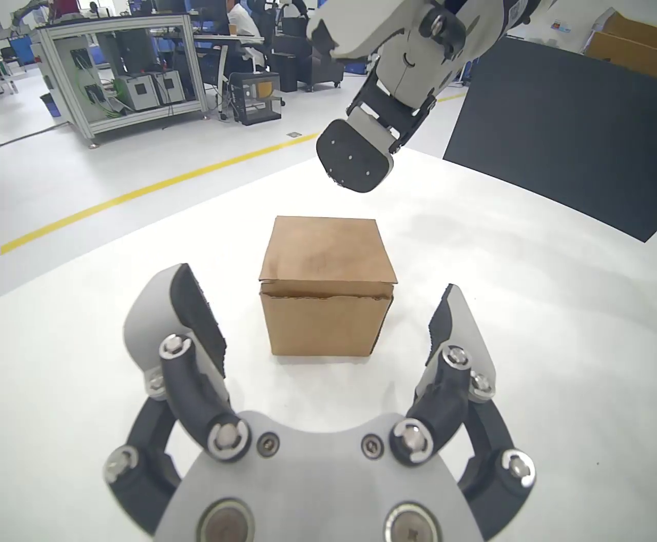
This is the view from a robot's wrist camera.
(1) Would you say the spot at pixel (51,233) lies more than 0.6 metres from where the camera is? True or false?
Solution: true
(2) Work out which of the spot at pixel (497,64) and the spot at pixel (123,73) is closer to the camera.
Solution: Should be the spot at pixel (497,64).
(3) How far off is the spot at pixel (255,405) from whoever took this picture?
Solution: Roughly 0.18 metres from the viewpoint.
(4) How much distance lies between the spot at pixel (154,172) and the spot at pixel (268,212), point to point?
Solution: The distance is about 1.97 metres.
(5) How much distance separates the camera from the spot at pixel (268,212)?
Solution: Somewhere near 0.35 metres.
